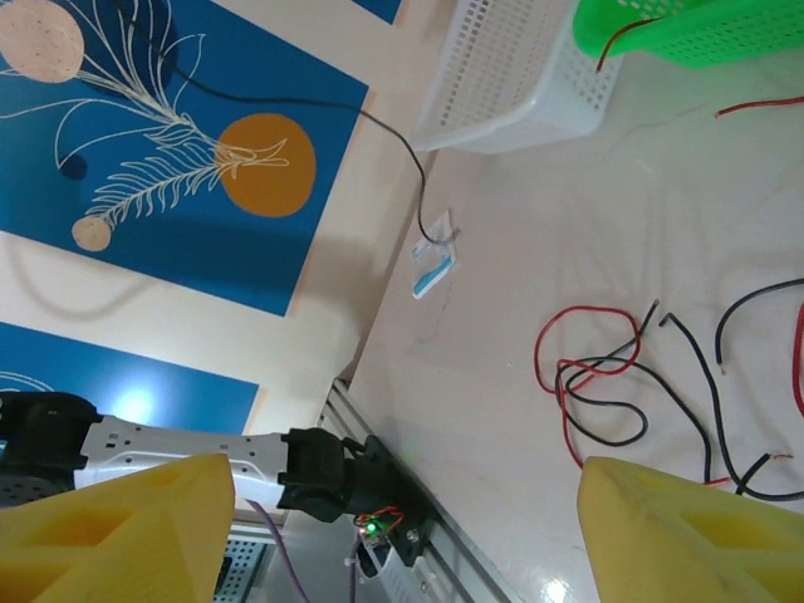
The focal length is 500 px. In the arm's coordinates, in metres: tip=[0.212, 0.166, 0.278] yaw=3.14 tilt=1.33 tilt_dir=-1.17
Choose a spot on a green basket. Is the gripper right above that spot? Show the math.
Green basket: at (751, 30)
Spot straight below the gripper: right of the image
Offset right in the image ≈ 0.072 m, after correcting for the viewing angle (in raw pixels, the point is left of the landing spot)
Offset up in the image ≈ 0.299 m
Image right, in the arm's axes = (cos(yaw), sin(yaw)) = (cos(3.14), sin(3.14)) = (-1.000, 0.002)
Image up, in the arm's axes = (-sin(yaw), cos(yaw)) = (-0.002, -1.000)
Move = offset right * image right + offset up * image up = 0.072 * (-1.000, 0.002) + 0.299 * (-0.002, -1.000) = (-0.073, -0.299) m
Goal = tip + move = (0.212, 0.166) + (-0.073, -0.299) = (0.139, -0.133) m
Distance to move = sqrt((-0.073)^2 + (-0.299)^2) = 0.308 m
Lined up (within 0.02 m)? 0.308 >= 0.02, so no
